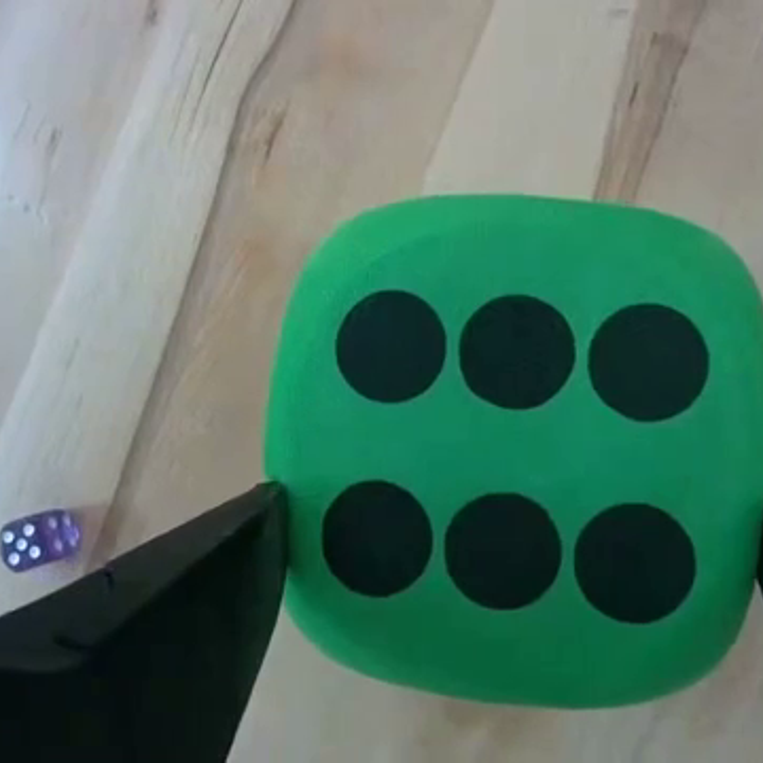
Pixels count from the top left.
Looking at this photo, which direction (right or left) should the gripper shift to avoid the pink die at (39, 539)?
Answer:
right
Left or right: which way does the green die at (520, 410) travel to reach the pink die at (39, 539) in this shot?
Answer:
left
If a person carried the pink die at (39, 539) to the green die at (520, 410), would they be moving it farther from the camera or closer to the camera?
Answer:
closer
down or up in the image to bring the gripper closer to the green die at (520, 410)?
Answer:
up
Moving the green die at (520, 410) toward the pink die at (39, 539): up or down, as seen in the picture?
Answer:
down
